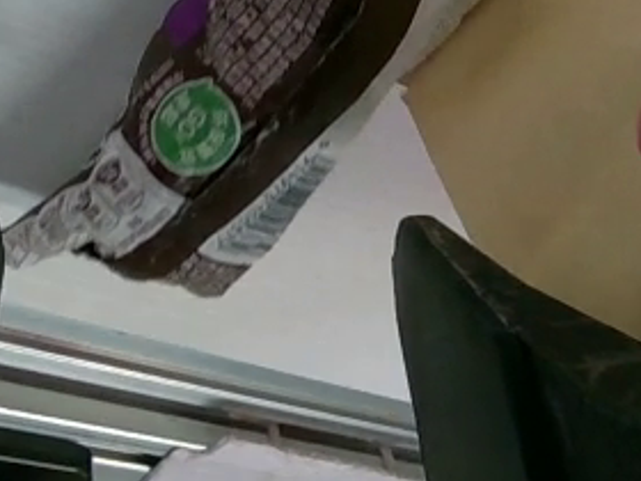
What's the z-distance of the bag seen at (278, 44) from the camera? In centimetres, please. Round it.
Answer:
15 cm.
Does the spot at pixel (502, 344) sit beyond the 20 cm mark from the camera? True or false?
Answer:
False.
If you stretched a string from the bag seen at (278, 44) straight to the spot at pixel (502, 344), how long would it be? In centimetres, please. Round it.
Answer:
7 cm.
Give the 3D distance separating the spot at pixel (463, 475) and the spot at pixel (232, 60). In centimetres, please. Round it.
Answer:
7 cm.
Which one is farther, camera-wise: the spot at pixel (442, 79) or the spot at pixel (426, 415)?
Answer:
The spot at pixel (442, 79).
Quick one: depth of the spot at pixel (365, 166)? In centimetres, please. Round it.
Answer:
22 cm.
